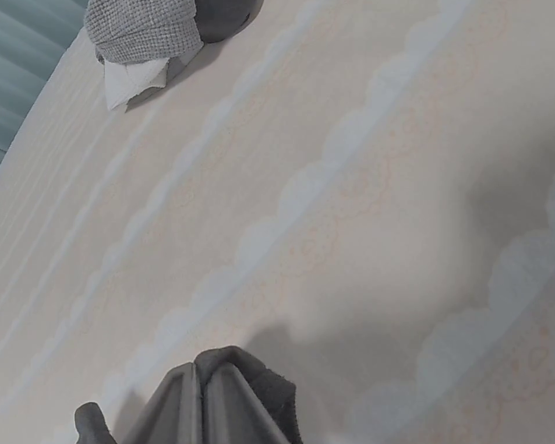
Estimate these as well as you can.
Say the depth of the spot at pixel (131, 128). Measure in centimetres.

22.2 centimetres

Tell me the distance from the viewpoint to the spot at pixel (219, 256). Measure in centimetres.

13.2 centimetres

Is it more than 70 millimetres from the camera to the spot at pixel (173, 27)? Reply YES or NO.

YES

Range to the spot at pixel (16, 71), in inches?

34.8 inches

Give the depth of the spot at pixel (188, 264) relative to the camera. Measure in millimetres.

139 millimetres

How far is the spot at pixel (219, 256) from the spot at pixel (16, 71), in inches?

57.7 inches

